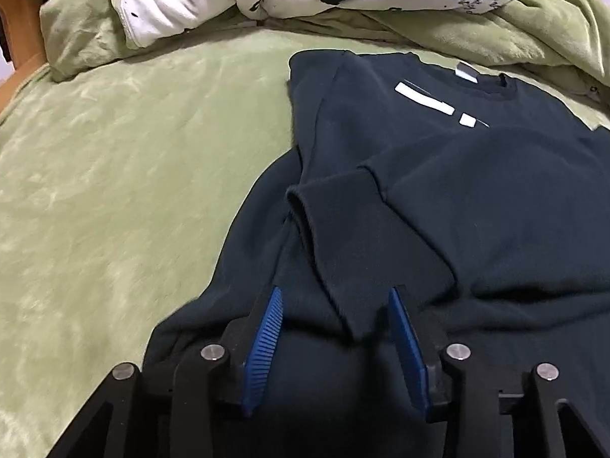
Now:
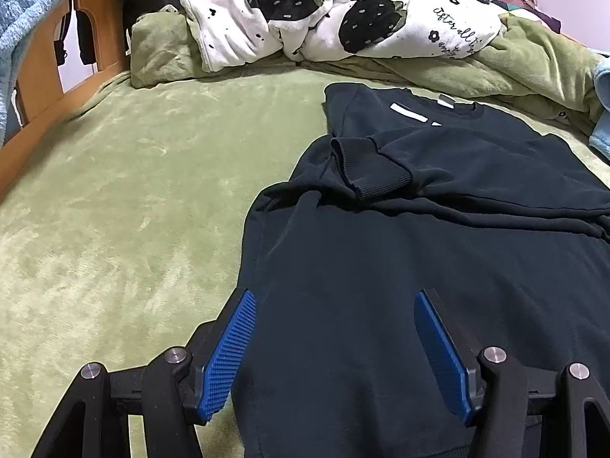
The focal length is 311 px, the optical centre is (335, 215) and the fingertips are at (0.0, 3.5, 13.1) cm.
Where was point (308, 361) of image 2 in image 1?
out of view
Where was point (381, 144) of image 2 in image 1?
[388, 182]
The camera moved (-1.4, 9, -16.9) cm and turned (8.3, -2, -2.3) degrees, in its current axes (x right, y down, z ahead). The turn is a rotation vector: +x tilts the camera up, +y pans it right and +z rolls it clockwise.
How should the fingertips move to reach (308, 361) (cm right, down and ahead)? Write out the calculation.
Match in image 1: out of view, so can't triangulate
Depth by eye ≈ 17.7 cm
Right of the camera ≈ -1.7 cm
Down from the camera ≈ 9.1 cm
Offset = (right, down, depth) - fingertips = (-1.7, 9.1, 17.7) - (0.0, 3.5, 13.1) = (-1.7, 5.6, 4.6) cm
Between the fingers? no
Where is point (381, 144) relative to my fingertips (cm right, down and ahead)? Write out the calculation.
Match in image 1: (388, 182)
Lens distortion: small
Without the rotation = (388, 182) rotated by (-8.3, 2, 2.3) degrees = (399, 229)
Parallax in y = 229 - 144 = 85 px
Pixels from centre = 229 - 215 = 14 px
Depth = (focal length · move down - pixels from centre · move ahead) / parallax = (311 · 9 - 14 · (-16.9)) / 85 = (2799 - (-236.6)) / 85 = 3035.6 / 85 = 35.7 cm
Right of the camera ≈ 5.5 cm
Down from the camera ≈ -8.3 cm
Offset = (right, down, depth) - fingertips = (5.5, -8.3, 35.7) - (0.0, 3.5, 13.1) = (5.5, -11.8, 22.6) cm
Between the fingers? no
